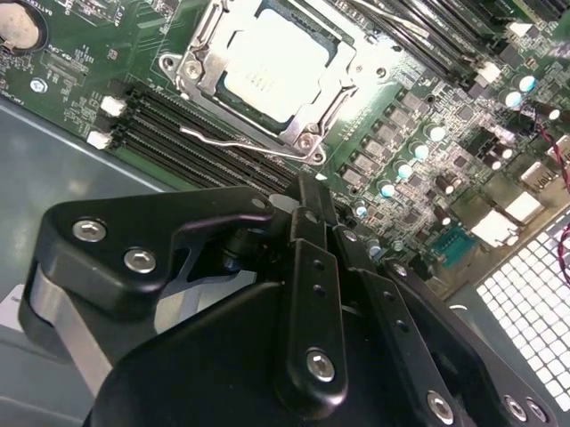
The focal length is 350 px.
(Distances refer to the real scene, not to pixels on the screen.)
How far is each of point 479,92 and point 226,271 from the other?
0.155 metres

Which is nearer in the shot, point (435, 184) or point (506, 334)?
point (506, 334)

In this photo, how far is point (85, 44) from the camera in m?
0.177

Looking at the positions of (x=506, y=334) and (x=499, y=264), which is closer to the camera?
(x=506, y=334)

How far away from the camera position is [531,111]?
19.8 cm

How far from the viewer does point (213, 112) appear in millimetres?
193

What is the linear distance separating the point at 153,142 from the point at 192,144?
0.072 ft

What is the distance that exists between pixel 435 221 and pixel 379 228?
0.123 feet

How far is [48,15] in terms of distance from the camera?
0.558ft

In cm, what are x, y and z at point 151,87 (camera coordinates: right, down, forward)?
(-7.1, -6.6, 18.8)

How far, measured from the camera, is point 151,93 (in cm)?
18.6

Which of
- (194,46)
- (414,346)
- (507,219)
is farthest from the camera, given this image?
(507,219)

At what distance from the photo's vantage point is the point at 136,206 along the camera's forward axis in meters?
0.084

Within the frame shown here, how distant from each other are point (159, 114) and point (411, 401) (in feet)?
0.593

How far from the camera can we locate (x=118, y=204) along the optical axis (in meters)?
0.082

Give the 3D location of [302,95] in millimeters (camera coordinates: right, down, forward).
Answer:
(10, -61, 185)

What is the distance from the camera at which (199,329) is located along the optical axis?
0.067 meters

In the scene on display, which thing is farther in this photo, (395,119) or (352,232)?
(395,119)

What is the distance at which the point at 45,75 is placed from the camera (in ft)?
0.601

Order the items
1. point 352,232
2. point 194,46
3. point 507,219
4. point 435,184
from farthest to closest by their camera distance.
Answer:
point 435,184 → point 507,219 → point 194,46 → point 352,232

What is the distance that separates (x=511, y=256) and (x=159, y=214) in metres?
0.202

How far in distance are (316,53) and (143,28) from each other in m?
0.087

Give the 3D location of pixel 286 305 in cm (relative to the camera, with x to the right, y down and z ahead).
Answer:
(0.1, 2.1, 7.7)
